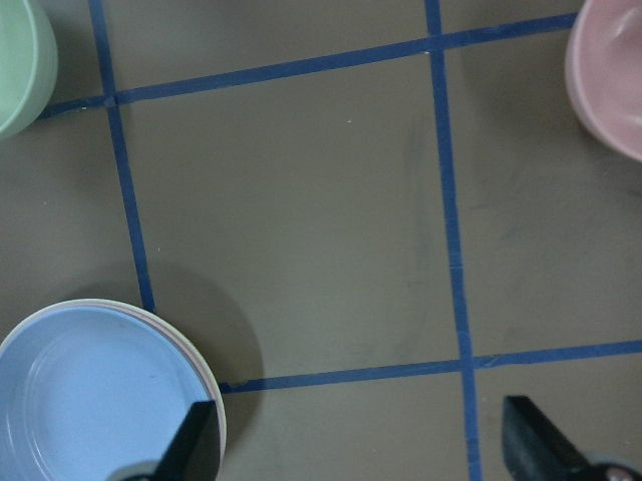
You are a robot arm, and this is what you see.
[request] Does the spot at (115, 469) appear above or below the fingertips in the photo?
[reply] In the photo, the spot at (115, 469) is below the fingertips.
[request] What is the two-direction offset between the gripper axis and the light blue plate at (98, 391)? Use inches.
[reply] Go 7.7 inches to the left and 3.5 inches down.
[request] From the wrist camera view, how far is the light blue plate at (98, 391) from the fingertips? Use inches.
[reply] Around 11.8 inches, I'd say.
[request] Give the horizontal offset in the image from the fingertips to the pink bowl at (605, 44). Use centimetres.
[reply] Looks like 17.4 centimetres to the right.
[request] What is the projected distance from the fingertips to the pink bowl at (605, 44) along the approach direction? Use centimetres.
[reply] Approx. 16.6 centimetres.
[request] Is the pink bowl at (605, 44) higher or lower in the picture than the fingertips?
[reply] The pink bowl at (605, 44) is higher in the picture.
